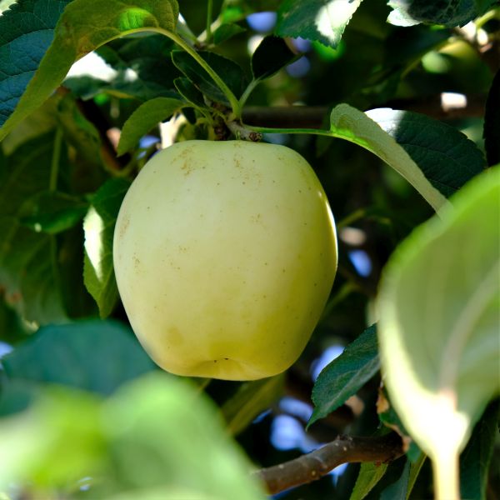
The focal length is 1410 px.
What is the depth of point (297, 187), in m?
0.46
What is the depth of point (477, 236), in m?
0.34
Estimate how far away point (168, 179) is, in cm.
46.2
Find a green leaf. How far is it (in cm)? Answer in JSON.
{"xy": [102, 243], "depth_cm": 54.4}
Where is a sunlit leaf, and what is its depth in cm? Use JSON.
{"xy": [446, 323], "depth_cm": 34.9}
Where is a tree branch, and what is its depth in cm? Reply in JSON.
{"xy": [322, 112], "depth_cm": 64.9}
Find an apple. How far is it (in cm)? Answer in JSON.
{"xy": [225, 258], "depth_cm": 44.4}
